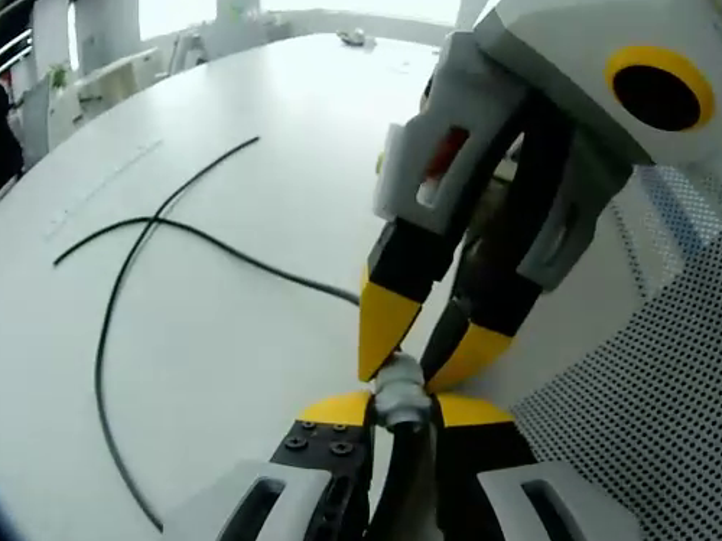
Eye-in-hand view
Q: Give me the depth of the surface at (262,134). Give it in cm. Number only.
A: 46.6
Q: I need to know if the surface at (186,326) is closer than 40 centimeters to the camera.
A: yes
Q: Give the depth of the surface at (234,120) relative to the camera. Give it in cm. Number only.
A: 51.2
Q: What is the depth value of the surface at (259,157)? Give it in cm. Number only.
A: 41.4
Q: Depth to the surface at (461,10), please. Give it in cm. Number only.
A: 146.7
